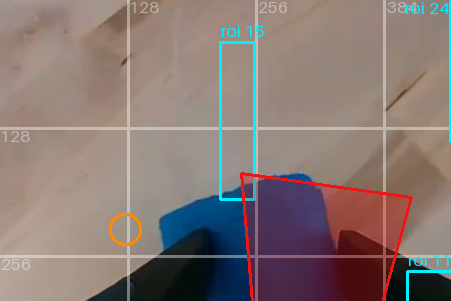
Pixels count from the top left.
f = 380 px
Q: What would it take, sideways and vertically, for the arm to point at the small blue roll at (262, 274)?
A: 4mm left, then 4mm down.
